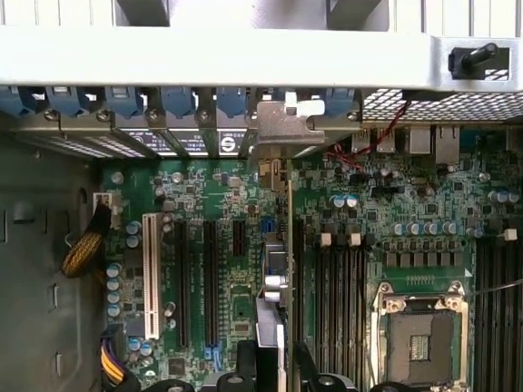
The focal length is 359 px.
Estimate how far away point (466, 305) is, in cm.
26.9
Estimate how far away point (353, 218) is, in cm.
26.2
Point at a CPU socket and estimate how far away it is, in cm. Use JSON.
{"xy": [417, 341], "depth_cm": 26.8}
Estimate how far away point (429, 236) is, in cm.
26.6
